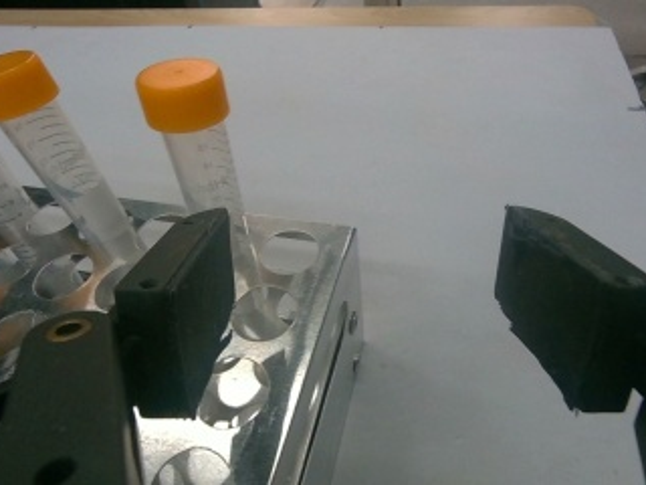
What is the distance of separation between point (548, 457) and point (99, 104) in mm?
396

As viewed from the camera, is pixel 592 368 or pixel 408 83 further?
pixel 408 83

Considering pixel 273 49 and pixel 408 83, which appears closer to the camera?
pixel 408 83

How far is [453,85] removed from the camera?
331 millimetres

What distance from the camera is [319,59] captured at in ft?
1.261

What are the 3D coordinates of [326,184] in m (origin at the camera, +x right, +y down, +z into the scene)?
(0.002, -0.036, 0.272)

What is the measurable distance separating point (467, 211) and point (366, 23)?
1.031ft

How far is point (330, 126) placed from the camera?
1.030 ft

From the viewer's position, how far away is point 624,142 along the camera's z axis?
0.875 ft

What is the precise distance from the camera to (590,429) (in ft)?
0.527

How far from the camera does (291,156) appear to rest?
295mm

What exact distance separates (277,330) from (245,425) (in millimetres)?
26

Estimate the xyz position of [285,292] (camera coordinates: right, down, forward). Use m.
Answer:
(-0.011, 0.015, 0.130)

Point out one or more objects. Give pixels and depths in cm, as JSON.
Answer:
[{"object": "orange-capped tube", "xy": [194, 142], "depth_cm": 11.5}]

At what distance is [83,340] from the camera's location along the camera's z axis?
0.065 m

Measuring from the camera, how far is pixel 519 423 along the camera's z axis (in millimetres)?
165

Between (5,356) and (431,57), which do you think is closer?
(5,356)

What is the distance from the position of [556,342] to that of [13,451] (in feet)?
0.282
